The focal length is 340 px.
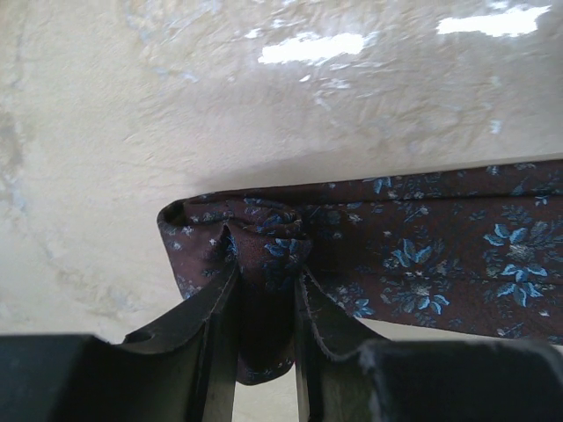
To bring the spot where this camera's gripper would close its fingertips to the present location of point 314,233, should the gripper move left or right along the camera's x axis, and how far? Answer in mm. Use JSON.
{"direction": "right", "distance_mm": 21}

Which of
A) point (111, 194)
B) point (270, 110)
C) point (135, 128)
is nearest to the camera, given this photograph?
point (270, 110)

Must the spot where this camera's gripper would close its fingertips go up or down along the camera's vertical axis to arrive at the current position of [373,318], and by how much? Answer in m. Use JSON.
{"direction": "down", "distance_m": 0.026}

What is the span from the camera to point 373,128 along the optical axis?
143mm

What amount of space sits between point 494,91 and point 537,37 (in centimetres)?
1.9

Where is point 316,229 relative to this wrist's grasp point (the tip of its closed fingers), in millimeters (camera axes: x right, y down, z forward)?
(22, -17, 11)

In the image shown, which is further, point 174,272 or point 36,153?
point 36,153

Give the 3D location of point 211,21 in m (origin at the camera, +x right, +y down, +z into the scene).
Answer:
(-0.034, -0.086, 0.152)

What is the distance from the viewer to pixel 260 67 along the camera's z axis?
0.495ft

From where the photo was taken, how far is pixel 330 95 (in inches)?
5.69

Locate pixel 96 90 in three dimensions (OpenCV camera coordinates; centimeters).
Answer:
(-10.7, -6.9, 19.0)

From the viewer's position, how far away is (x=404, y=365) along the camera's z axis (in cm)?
3.2

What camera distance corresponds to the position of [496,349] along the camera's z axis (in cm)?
3.3

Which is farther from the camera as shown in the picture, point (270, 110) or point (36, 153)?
point (36, 153)

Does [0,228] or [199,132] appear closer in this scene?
[199,132]

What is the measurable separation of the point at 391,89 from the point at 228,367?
11.7cm

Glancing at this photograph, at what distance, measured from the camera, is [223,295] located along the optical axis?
103 mm

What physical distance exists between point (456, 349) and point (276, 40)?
0.469ft

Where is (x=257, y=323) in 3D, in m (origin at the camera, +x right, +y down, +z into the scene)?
(-0.011, 0.040, 0.125)

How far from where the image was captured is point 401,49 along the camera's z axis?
0.422ft

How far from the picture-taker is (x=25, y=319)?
322 mm

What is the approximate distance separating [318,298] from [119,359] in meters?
0.068

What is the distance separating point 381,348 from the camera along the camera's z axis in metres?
0.033

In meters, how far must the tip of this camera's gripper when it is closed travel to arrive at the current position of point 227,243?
0.023

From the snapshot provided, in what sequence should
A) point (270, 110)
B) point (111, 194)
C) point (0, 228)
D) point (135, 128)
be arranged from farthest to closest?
point (0, 228) → point (111, 194) → point (135, 128) → point (270, 110)

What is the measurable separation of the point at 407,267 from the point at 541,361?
11.9 centimetres
